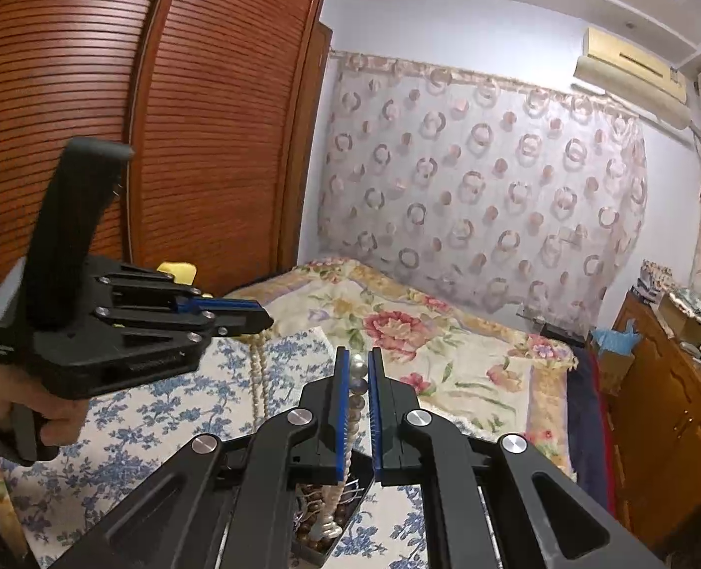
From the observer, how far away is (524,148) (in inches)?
61.59

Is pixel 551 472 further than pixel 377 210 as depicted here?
No

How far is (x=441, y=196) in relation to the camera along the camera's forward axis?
1.915 meters

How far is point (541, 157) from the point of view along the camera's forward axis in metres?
1.525

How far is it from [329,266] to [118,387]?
1.376 meters

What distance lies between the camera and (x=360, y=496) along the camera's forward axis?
0.286 m

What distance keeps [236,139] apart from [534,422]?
139.0cm

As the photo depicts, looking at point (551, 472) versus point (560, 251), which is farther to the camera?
point (560, 251)

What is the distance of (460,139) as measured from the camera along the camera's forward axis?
173.6 centimetres

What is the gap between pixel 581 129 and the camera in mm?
1319

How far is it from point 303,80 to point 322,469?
4.623 feet

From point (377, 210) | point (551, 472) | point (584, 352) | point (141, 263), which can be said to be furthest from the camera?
point (377, 210)

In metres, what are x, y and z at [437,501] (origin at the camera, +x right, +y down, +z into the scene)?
(0.018, 0.045, 0.050)

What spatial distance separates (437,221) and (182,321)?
2.008m

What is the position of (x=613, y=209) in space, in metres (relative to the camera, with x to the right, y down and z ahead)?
(1.640, -0.467, 1.346)

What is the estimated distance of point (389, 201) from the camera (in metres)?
2.094

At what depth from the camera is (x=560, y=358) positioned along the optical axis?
1.050 meters

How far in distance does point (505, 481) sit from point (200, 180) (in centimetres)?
109.1

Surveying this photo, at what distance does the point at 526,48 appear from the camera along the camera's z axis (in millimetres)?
1302

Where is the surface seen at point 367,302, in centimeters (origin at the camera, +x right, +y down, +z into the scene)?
(7.4, 7.7, 133.3)

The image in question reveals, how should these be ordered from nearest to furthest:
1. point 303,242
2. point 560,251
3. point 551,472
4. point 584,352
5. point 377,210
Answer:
point 551,472
point 584,352
point 560,251
point 377,210
point 303,242

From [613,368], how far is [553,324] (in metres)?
0.613

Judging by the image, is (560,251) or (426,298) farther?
(560,251)
